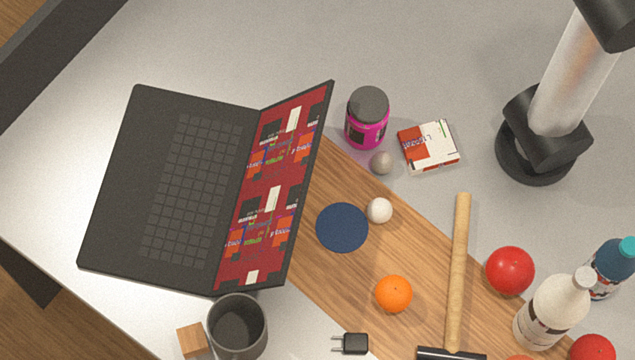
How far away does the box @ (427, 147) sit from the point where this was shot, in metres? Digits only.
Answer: 1.72
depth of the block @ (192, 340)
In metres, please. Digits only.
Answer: 1.57
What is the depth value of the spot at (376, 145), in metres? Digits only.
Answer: 1.74
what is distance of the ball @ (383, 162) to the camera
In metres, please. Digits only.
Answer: 1.70
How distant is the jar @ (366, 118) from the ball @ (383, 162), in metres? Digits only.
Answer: 0.10
